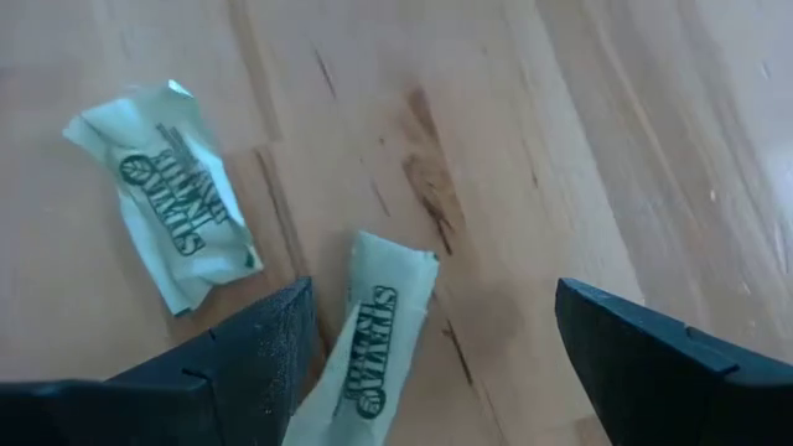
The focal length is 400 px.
<question>Do you know how far the fingertips are from the sachet (cm)?</question>
<answer>2.4 cm</answer>
